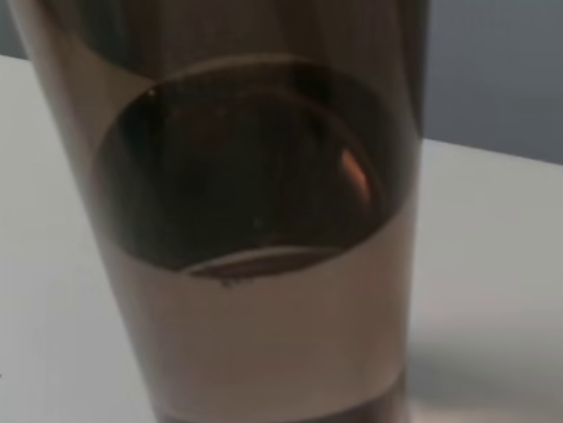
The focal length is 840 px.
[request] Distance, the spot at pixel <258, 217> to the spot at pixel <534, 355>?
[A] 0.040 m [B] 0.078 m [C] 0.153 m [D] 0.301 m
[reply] [C] 0.153 m
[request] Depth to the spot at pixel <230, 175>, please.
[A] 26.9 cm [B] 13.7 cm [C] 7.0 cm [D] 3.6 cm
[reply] [B] 13.7 cm
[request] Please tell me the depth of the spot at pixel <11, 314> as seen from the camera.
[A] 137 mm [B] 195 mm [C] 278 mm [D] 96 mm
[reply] [C] 278 mm
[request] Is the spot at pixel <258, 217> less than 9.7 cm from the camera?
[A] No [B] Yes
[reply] [A] No
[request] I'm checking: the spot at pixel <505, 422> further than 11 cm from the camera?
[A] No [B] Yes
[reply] [B] Yes
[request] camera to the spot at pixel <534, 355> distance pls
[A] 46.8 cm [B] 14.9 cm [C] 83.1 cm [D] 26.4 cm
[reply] [D] 26.4 cm
